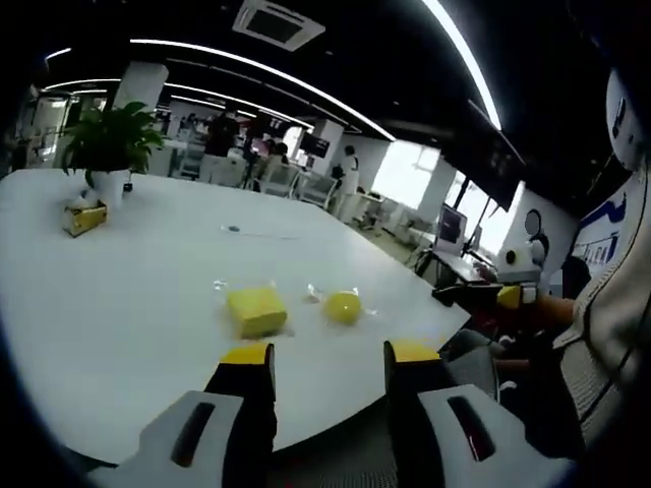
Operator: Estimate the camera's range to the surface at (438, 138). No need to be exact.
Robot: 3.9 metres
Operator: camera to the surface at (284, 94) distance pls
No need to be exact.
Robot: 4.7 metres
Operator: Depth reading at the surface at (319, 281)? No need to be exact.
Robot: 0.6 metres
